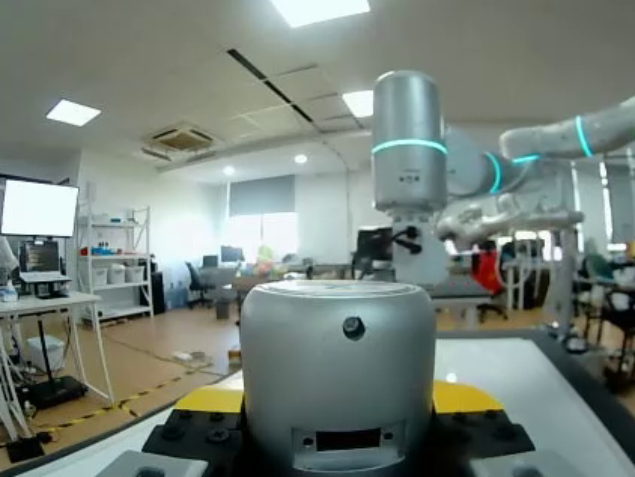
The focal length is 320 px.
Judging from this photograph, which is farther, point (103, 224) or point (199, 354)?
point (103, 224)

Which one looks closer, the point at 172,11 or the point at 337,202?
the point at 172,11

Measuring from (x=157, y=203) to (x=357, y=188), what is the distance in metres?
3.443

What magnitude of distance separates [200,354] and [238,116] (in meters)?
2.717

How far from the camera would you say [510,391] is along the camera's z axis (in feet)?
1.276

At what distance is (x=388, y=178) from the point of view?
370 mm

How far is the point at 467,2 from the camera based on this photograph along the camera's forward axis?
1.561 meters

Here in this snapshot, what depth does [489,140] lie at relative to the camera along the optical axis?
3.841m

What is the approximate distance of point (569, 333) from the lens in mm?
1732

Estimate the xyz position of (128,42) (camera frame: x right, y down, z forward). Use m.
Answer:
(-1.553, -1.562, 1.870)

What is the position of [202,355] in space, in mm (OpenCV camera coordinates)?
(-1143, 1134, 2833)

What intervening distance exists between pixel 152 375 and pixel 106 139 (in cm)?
332.1

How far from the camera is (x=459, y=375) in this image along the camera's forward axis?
0.491 metres

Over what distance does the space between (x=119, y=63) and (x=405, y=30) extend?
243.5 cm

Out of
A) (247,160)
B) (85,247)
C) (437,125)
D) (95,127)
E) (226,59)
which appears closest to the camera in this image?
(437,125)

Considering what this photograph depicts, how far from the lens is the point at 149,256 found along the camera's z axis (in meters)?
4.620

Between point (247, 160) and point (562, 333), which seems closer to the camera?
point (562, 333)

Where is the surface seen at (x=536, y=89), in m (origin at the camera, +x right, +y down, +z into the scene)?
(2.250, -1.597, 2.492)

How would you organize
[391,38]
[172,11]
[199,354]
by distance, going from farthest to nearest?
1. [199,354]
2. [391,38]
3. [172,11]

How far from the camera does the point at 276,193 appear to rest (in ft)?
17.819

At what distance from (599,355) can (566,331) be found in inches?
15.01

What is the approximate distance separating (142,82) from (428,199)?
318.1cm

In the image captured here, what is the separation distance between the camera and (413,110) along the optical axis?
0.361 m
